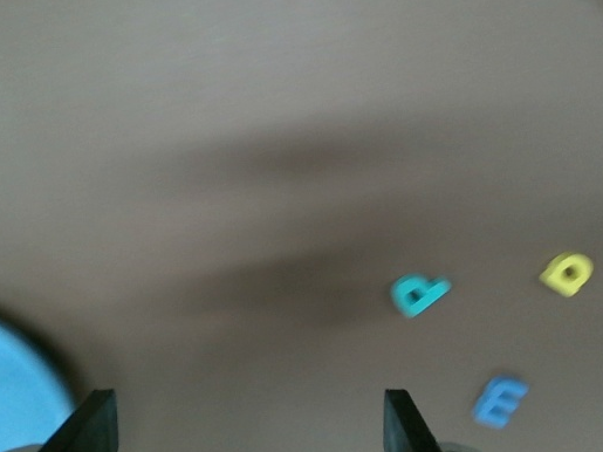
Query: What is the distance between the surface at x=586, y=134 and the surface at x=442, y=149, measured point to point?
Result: roughly 9.0 centimeters
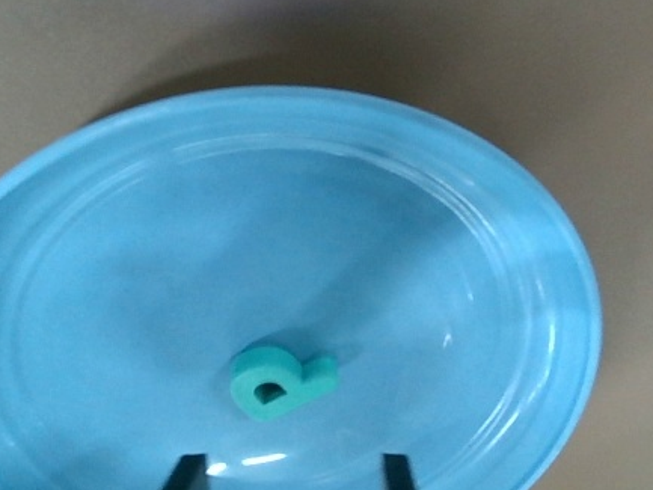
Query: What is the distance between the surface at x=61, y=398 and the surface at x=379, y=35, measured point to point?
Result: roughly 13.7 centimeters
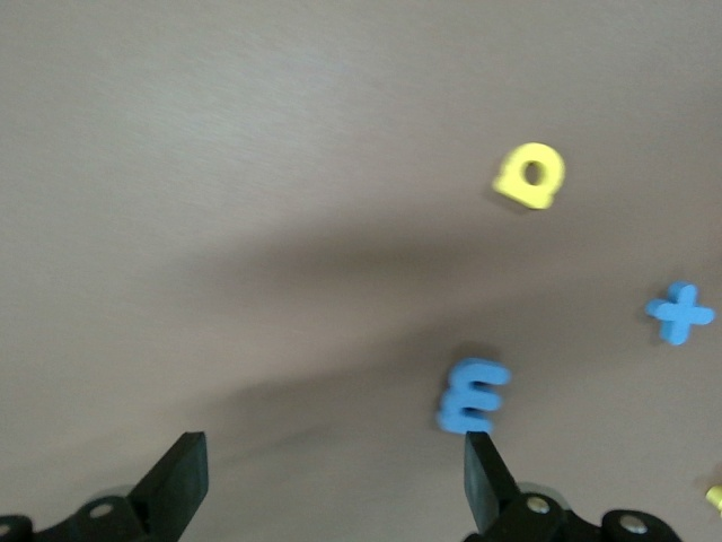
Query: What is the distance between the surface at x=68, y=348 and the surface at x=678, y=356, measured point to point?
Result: roughly 29.0 centimeters
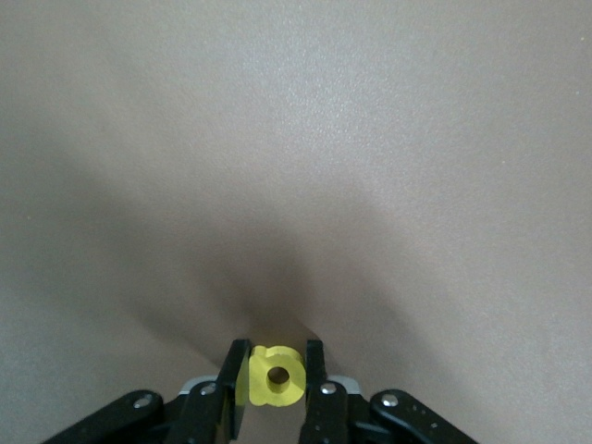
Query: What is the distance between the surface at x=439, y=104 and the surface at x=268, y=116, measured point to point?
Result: roughly 6.8 centimeters
